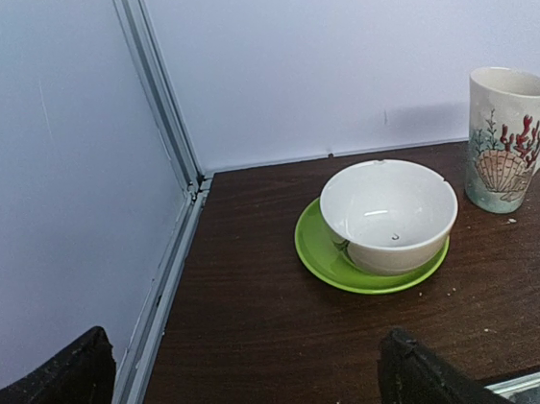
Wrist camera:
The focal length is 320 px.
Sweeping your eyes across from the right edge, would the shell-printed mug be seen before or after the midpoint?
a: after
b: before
b: before
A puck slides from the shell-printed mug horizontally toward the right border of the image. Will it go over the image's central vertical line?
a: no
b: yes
a: no
